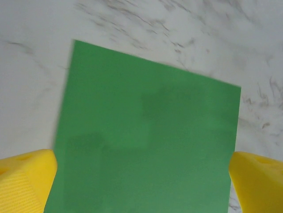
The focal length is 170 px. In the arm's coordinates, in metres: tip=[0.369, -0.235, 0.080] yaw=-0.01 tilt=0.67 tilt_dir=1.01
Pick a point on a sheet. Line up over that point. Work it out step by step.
Sheet: pixel (150, 133)
Going straight down, the gripper lands at: (114, 141)
Offset right in the picture ≈ 0.035 m
Offset up in the picture ≈ 0.006 m
Picture right, in the arm's axes = (cos(yaw), sin(yaw)) = (cos(-0.01), sin(-0.01)) = (1.000, -0.010)
Picture up, in the arm's axes = (-sin(yaw), cos(yaw)) = (0.010, 1.000)
Move = offset right * picture right + offset up * picture up = 0.035 * (1.000, -0.010) + 0.006 * (0.010, 1.000) = (0.035, 0.006) m
New position = tip + move = (0.369, -0.235) + (0.035, 0.006) = (0.404, -0.229) m
Distance to move = sqrt(0.035^2 + 0.006^2) = 0.036 m
Lined up to begin with (within 0.02 m)? 0.036 >= 0.02, so no
